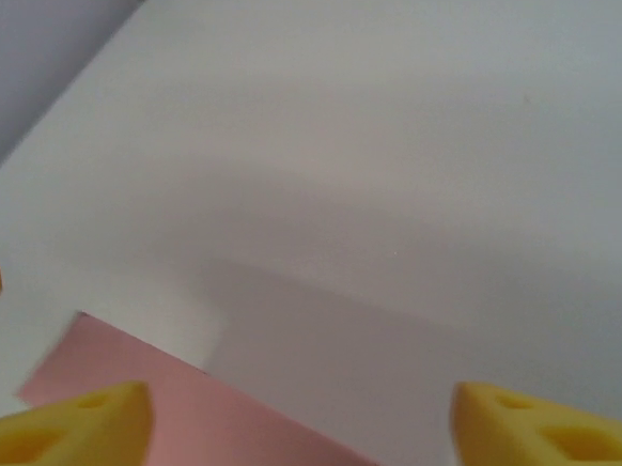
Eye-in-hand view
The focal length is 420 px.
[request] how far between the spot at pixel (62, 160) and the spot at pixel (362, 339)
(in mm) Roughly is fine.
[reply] 436 millimetres
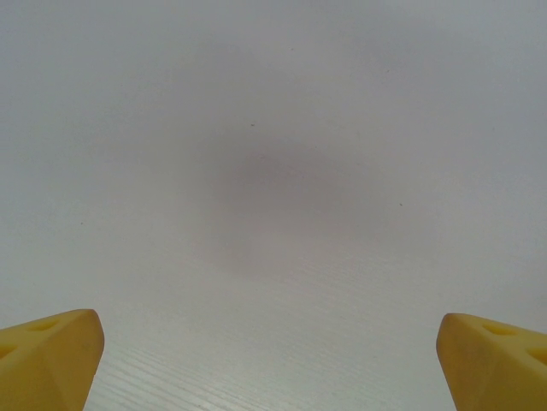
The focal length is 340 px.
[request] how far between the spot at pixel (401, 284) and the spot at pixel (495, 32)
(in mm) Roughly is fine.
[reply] 199 millimetres
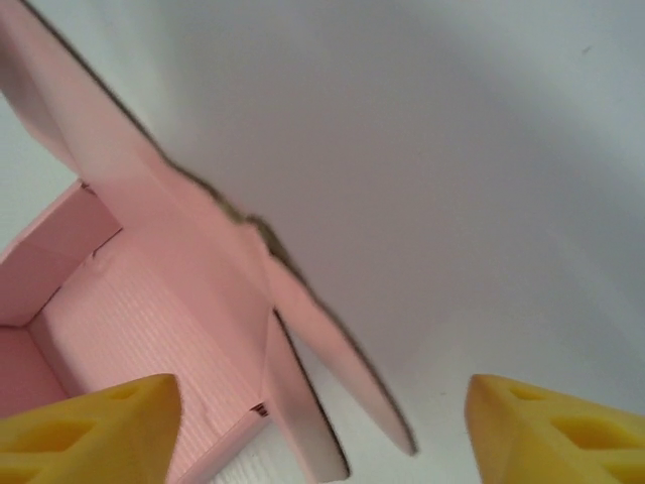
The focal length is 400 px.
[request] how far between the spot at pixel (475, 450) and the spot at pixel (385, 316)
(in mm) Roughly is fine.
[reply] 107 millimetres
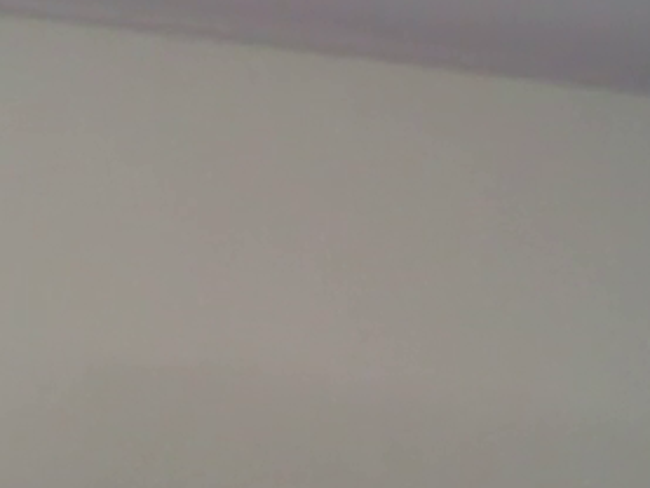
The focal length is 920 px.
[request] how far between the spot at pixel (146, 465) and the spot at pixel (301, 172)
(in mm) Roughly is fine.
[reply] 169 millimetres
